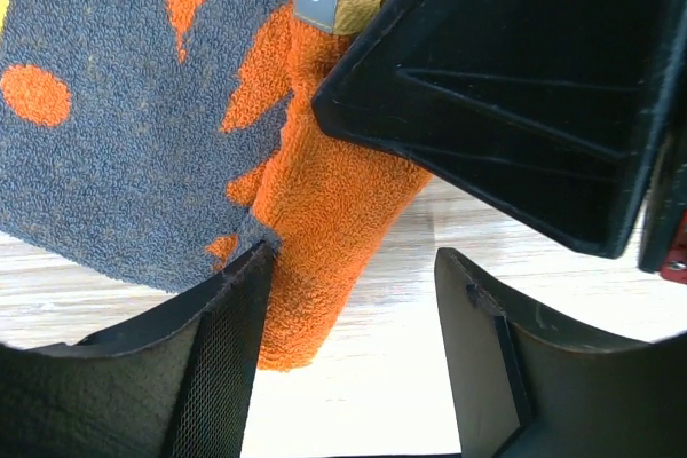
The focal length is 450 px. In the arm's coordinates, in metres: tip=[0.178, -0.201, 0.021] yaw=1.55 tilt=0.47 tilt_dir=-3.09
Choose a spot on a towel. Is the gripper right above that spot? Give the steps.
Towel: pixel (163, 147)
Where the gripper would land: (356, 259)
Offset right in the picture ≈ -0.059 m
Offset up in the picture ≈ 0.038 m
Picture right, in the arm's axes = (cos(yaw), sin(yaw)) = (cos(1.55), sin(1.55)) = (0.021, 1.000)
Picture up, in the arm's axes = (-sin(yaw), cos(yaw)) = (-1.000, 0.021)
Move = offset right × picture right + offset up × picture up = -0.059 × (0.021, 1.000) + 0.038 × (-1.000, 0.021) = (-0.039, -0.058) m
New position = tip + move = (0.178, -0.201) + (-0.039, -0.058) = (0.139, -0.259) m
Length of the move = √((-0.039)² + (-0.058)²) = 0.070 m
Lined up (within 0.02 m)? 0.070 ≥ 0.02, so no
